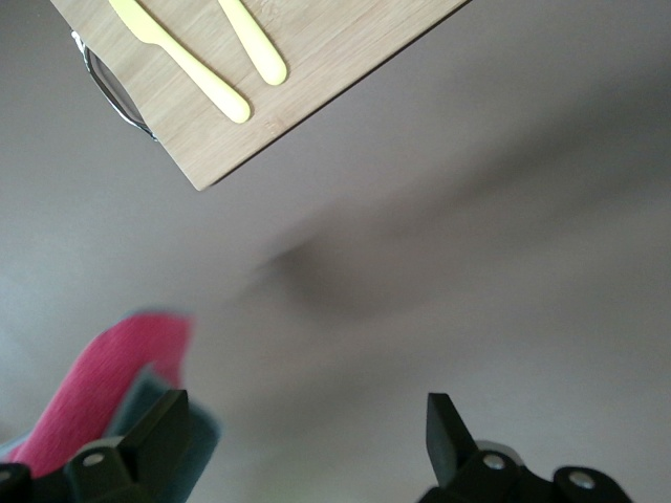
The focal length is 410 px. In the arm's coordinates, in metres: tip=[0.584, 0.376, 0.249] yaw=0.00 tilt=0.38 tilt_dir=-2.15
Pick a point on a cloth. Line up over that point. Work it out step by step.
Cloth: at (150, 337)
Spot straight below the gripper: (380, 208)
Error right in the image ≈ -0.100 m
Error up in the image ≈ -0.010 m
Image right, in the arm's axes = (cos(yaw), sin(yaw)) = (cos(0.00), sin(0.00)) = (1.000, 0.000)
Image up, in the arm's axes = (-sin(yaw), cos(yaw)) = (0.000, 1.000)
Move = error right × image right + error up × image up = -0.100 × (1.000, 0.000) + (-0.010) × (0.000, 1.000) = (-0.100, -0.010) m
Goal = tip + move = (0.584, 0.376) + (-0.100, -0.010) = (0.484, 0.366) m
Length of the move = √((-0.100)² + (-0.010)²) = 0.100 m
Lined up before moving (within 0.02 m)? 0.100 ≥ 0.02, so no
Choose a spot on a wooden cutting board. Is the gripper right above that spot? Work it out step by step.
Wooden cutting board: at (331, 41)
Spot straight below the gripper: (380, 208)
Error right in the image ≈ -0.041 m
Error up in the image ≈ 0.142 m
Image right, in the arm's axes = (cos(yaw), sin(yaw)) = (cos(0.00), sin(0.00)) = (1.000, 0.000)
Image up, in the arm's axes = (-sin(yaw), cos(yaw)) = (0.000, 1.000)
Move = error right × image right + error up × image up = -0.041 × (1.000, 0.000) + 0.142 × (0.000, 1.000) = (-0.041, 0.142) m
Goal = tip + move = (0.584, 0.376) + (-0.041, 0.142) = (0.543, 0.518) m
Length of the move = √((-0.041)² + 0.142²) = 0.148 m
Lined up (within 0.02 m)? 0.148 ≥ 0.02, so no
